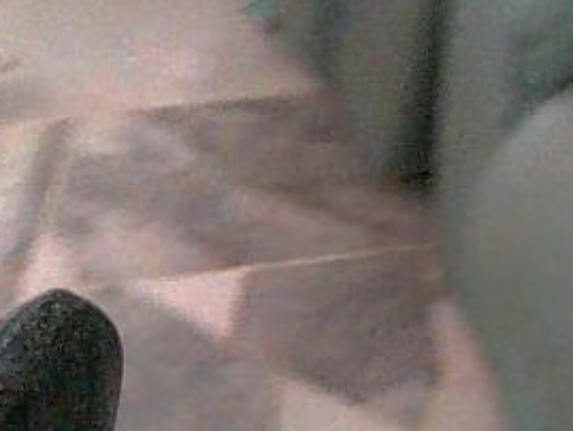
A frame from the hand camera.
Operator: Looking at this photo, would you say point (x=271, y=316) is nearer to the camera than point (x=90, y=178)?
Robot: Yes.
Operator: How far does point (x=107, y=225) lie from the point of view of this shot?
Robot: 1091 millimetres.
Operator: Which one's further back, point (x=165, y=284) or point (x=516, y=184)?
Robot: Point (x=165, y=284).
